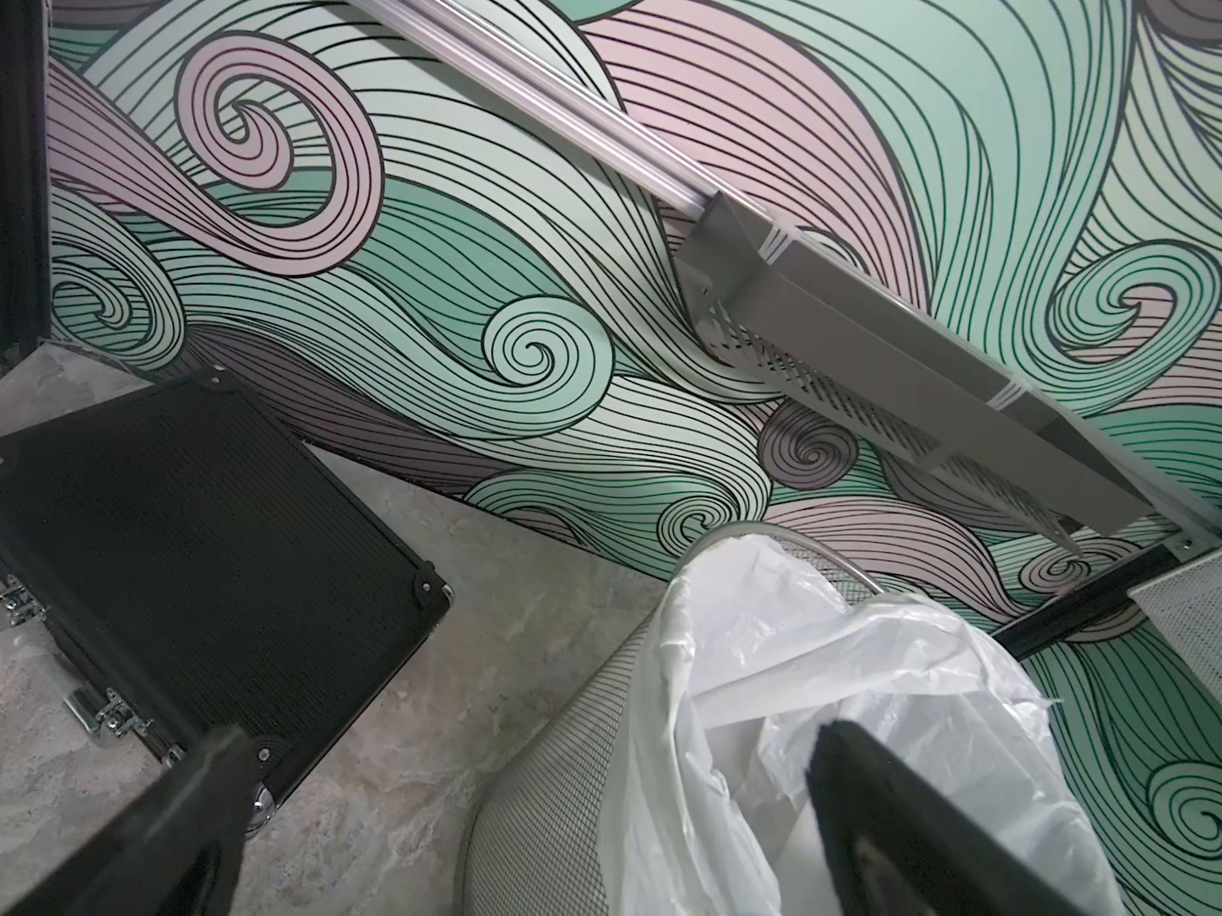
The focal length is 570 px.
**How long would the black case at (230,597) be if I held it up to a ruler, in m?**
Best guess, 0.298 m.

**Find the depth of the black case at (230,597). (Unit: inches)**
15.4 in from the camera.

